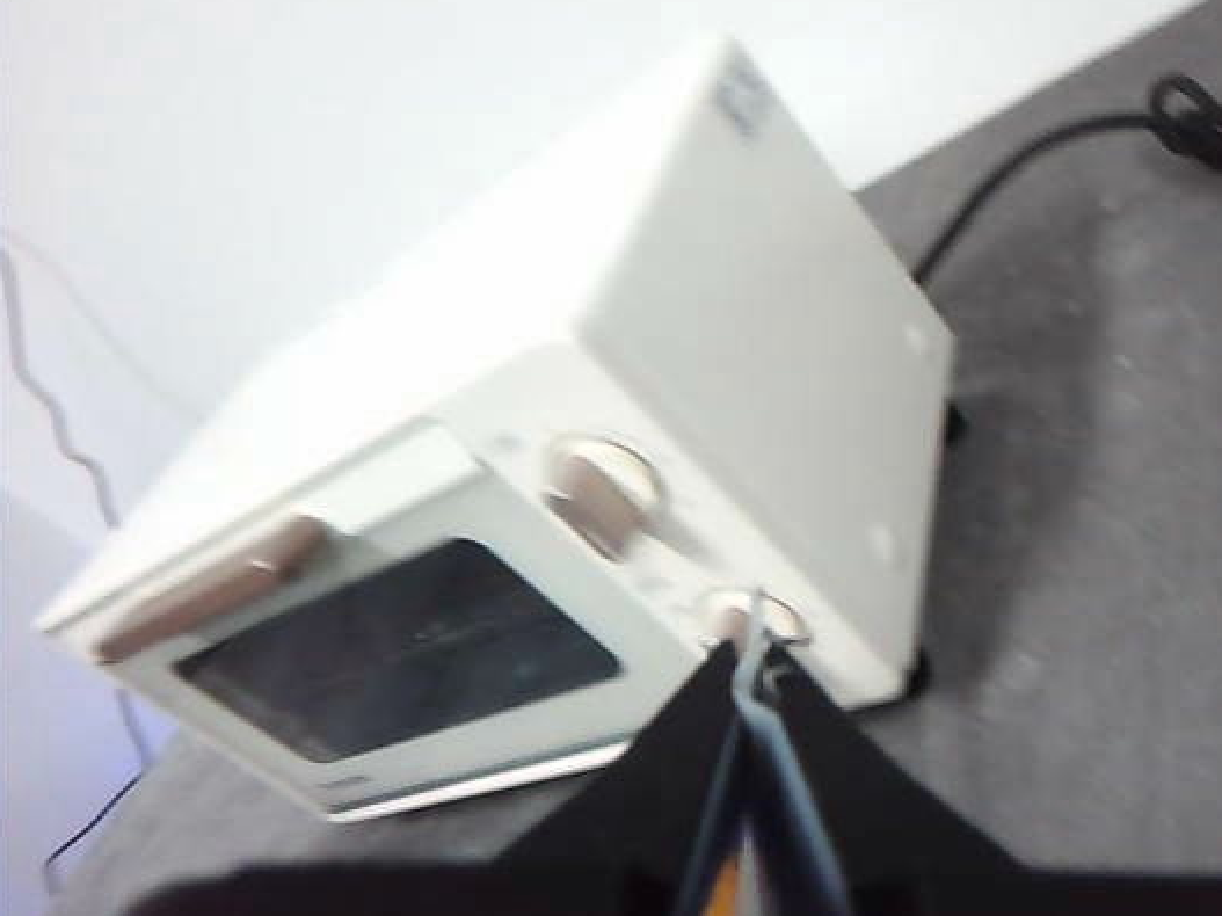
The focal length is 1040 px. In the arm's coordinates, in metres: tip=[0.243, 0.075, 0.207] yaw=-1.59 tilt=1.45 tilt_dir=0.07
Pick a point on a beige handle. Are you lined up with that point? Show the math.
Beige handle: at (209, 587)
Spot straight below the gripper: below the image
Gap right in the image ~ -0.232 m
Gap up in the image ~ 0.196 m
Image right, in the arm's axes = (cos(yaw), sin(yaw)) = (cos(-1.59), sin(-1.59)) = (-0.019, -1.000)
Image up, in the arm's axes = (-sin(yaw), cos(yaw)) = (1.000, -0.019)
Move = gap right * image right + gap up * image up = -0.232 * (-0.019, -1.000) + 0.196 * (1.000, -0.019) = (0.200, 0.228) m
Goal = tip + move = (0.243, 0.075) + (0.200, 0.228) = (0.443, 0.303) m
Length of the move = sqrt(0.200**2 + 0.228**2) = 0.303 m
Lined up (within 0.02 m)? 0.303 >= 0.02, so no
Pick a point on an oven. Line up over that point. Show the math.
Oven: at (692, 353)
Spot straight below the gripper: below the image
Gap right in the image ~ -0.040 m
Gap up in the image ~ 0.196 m
Image right, in the arm's axes = (cos(yaw), sin(yaw)) = (cos(-1.59), sin(-1.59)) = (-0.019, -1.000)
Image up, in the arm's axes = (-sin(yaw), cos(yaw)) = (1.000, -0.019)
Move = gap right * image right + gap up * image up = -0.040 * (-0.019, -1.000) + 0.196 * (1.000, -0.019) = (0.197, 0.036) m
Goal = tip + move = (0.243, 0.075) + (0.197, 0.036) = (0.440, 0.111) m
Length of the move = sqrt(0.197**2 + 0.036**2) = 0.200 m
Lined up before moving (within 0.02 m)? 0.200 >= 0.02, so no
